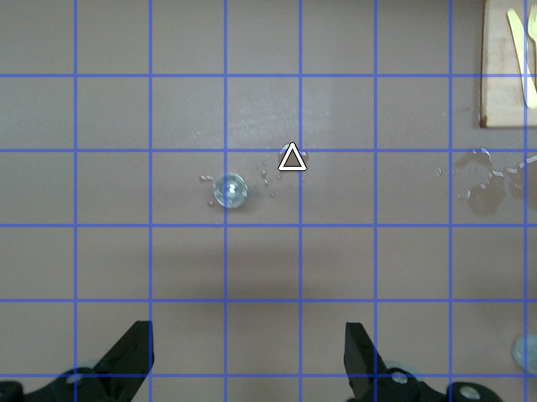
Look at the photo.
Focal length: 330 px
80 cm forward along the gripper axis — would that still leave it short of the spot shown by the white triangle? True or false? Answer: false
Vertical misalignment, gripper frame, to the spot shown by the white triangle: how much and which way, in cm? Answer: Estimate: 11.1 cm up.
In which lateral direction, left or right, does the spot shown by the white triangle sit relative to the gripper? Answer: Looks like right.
